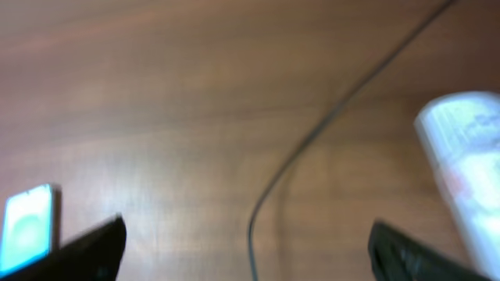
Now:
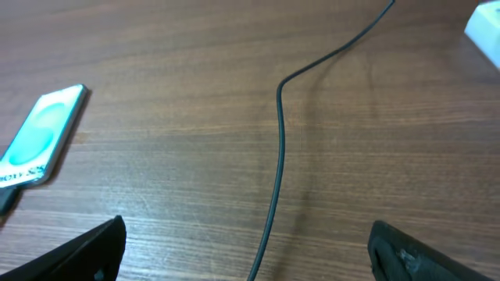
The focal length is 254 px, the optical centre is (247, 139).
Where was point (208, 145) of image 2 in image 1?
[193, 268]
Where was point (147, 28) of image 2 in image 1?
[98, 89]
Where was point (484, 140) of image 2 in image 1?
hidden
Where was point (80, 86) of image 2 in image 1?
[47, 187]
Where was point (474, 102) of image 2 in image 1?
[420, 218]
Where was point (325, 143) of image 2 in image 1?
[295, 267]
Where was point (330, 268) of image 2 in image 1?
out of view
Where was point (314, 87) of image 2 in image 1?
[282, 194]
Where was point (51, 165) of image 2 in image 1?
out of view
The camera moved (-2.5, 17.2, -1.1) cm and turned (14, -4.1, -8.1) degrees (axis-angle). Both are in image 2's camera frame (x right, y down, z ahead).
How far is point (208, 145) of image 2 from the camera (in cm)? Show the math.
Match in image 1: (193, 268)
Lens distortion: small
With the camera's turn undone = (193, 268) rotated by (-14, 4.1, 8.1) degrees = (179, 346)
Disparity in y = 346 − 145 = 201 px
Pixels from centre = 346 − 139 = 207 px
Depth = (focal length × move down − pixels from centre × move ahead) ÷ disparity = (254 × 17.2 − 207 × (-1.1)) ÷ 201 = (4368.8 − (-227.7)) ÷ 201 = 4596.5 ÷ 201 = 22.9 cm
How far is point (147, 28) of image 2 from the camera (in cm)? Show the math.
Match in image 1: (98, 89)
Lens distortion: small
With the camera's turn undone = (98, 89) rotated by (-14, 4.1, 8.1) degrees = (129, 134)
Disparity in y = 134 − 28 = 106 px
Pixels from centre = 134 − 139 = -5 px
Depth = (focal length × move down − pixels from centre × move ahead) ÷ disparity = (254 × 17.2 − (-5) × (-1.1)) ÷ 106 = (4368.8 − 5.5) ÷ 106 = 4363.3 ÷ 106 = 41.2 cm
